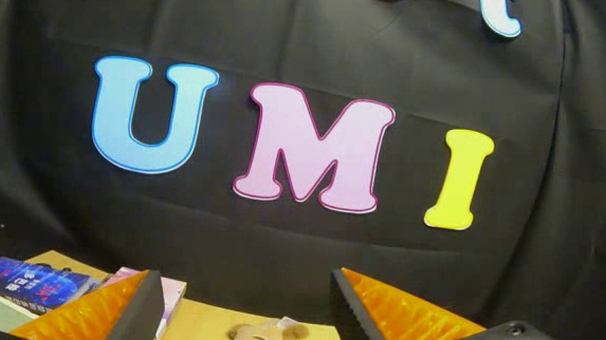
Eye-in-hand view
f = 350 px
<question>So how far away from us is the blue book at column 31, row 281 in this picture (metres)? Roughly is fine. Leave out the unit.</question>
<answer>0.53</answer>
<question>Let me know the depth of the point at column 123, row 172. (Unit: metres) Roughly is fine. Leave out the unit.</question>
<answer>0.83</answer>
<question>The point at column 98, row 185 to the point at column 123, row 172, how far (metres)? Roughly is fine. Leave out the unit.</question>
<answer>0.09</answer>
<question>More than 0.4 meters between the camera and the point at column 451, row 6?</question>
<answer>yes</answer>
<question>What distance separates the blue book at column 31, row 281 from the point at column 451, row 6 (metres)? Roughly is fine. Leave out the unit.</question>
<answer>1.34</answer>
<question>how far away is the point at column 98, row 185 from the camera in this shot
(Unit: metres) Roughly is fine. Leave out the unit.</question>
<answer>0.83</answer>
